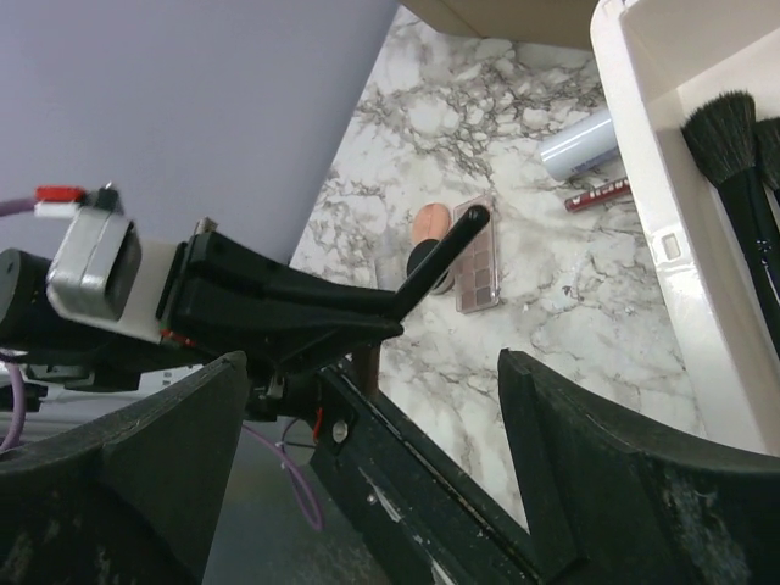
The approach-axis offset between the TCP and the black brush located at <719, 131> is 113 mm.
The side of the gripper that the black brush located at <719, 131> is on is the right.
For alignment with the palette located at <475, 267>, the direction of travel is right.
The axial distance from the jaws to the palette located at <475, 267> is 286 mm.
